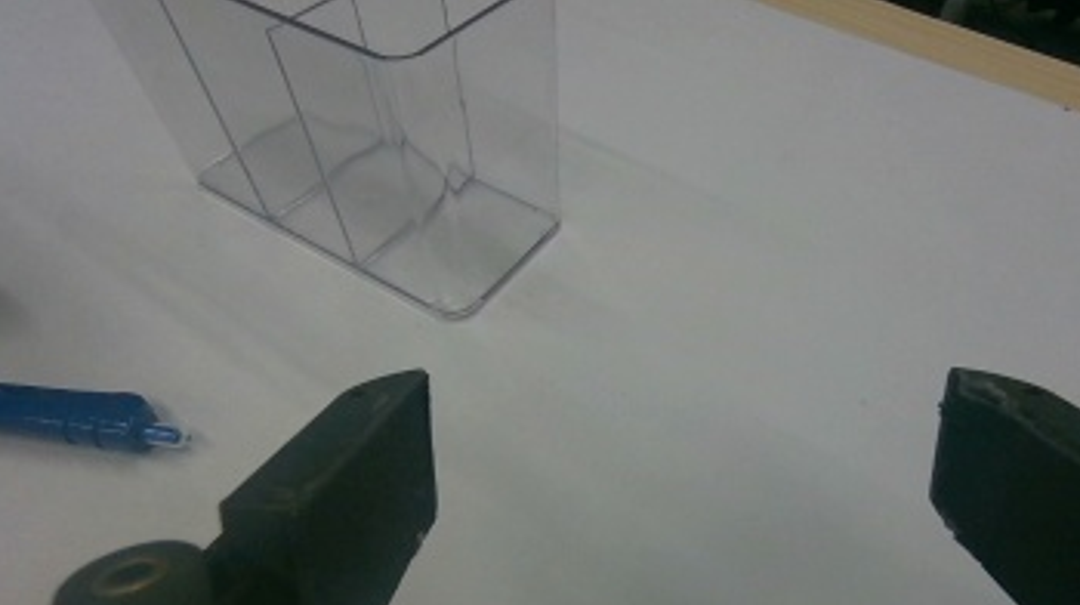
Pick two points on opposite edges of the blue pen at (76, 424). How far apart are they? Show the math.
True size ≈ 1.3 cm
Edges: (75, 443), (80, 394)
Apparent size = √((80 - 75)² + (443 - 394)²) = 49 px
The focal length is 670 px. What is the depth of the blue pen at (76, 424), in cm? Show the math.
Distance = focal length · true size / apparent size = 670 · 1.3 / 49 = 17.8 cm
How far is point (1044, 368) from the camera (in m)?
0.209
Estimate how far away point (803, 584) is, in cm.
16.5
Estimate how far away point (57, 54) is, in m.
0.294
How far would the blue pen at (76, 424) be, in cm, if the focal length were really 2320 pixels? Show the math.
Distance = focal length · true size / apparent size = 2320 · 1.3 / 49 = 61.6 cm
